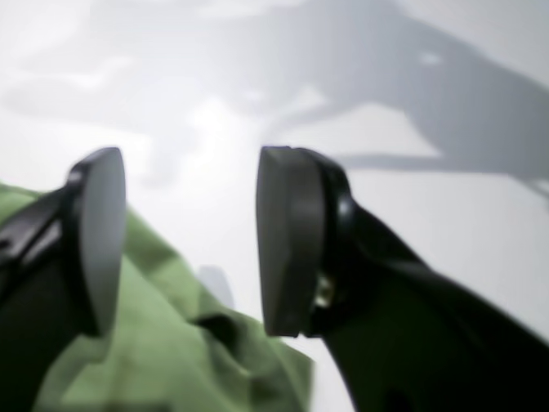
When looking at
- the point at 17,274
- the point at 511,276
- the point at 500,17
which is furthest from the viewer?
the point at 500,17

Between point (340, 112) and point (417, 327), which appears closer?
point (417, 327)

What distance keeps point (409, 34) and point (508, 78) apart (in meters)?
0.067

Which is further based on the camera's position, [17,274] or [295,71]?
[295,71]

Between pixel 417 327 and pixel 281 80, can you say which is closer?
pixel 417 327

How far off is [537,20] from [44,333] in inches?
15.14

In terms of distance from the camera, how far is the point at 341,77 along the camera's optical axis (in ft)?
0.946

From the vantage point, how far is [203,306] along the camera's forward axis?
0.196 m

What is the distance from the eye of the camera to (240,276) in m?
0.207

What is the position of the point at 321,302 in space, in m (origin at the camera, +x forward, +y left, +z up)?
(0.094, -0.009, -0.020)

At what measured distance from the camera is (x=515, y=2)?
1.171ft

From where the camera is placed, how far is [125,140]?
23.5 centimetres

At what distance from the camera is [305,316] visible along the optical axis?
0.096m

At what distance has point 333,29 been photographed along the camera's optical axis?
313mm

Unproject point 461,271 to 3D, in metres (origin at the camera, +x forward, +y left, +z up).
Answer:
(0.223, -0.085, -0.031)

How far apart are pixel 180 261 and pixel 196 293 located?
0.017 metres

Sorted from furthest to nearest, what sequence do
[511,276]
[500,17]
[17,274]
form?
[500,17] > [511,276] > [17,274]

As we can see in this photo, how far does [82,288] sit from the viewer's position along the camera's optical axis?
0.292 feet

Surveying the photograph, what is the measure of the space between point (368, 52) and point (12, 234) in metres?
0.272

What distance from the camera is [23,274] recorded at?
7.3 cm

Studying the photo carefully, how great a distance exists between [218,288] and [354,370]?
12.0 cm

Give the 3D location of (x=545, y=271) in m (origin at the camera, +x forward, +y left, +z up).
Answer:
(0.230, -0.125, -0.031)

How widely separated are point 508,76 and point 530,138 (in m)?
0.053
